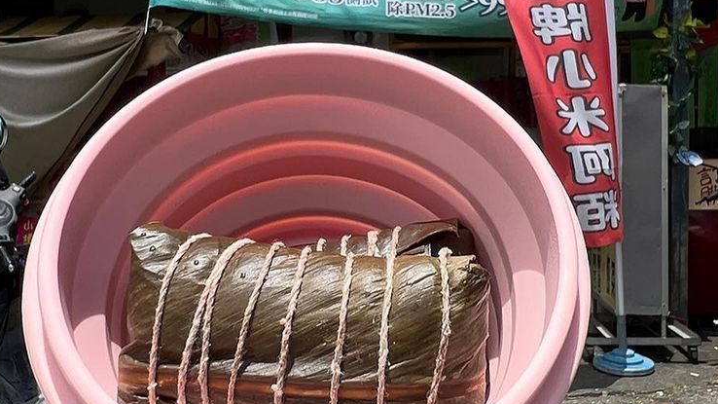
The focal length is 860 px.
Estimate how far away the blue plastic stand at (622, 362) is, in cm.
512.9
